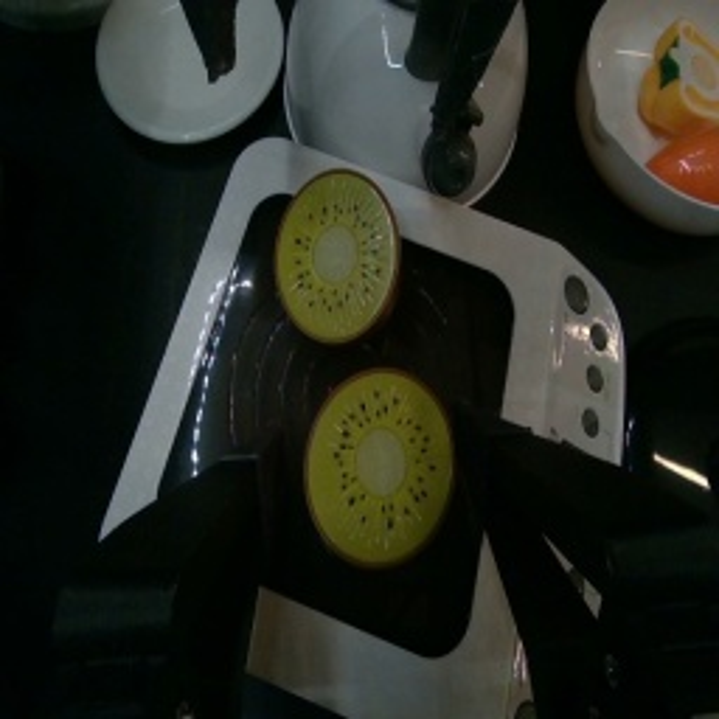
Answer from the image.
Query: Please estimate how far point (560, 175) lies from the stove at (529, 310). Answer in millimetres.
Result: My estimate is 83 millimetres.
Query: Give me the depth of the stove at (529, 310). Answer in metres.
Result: Roughly 0.166 metres.
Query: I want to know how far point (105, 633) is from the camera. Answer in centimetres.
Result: 6.8 centimetres.
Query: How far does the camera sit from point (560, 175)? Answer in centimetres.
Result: 21.7 centimetres.
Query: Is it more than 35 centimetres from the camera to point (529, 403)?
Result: no
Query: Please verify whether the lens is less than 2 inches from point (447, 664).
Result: no
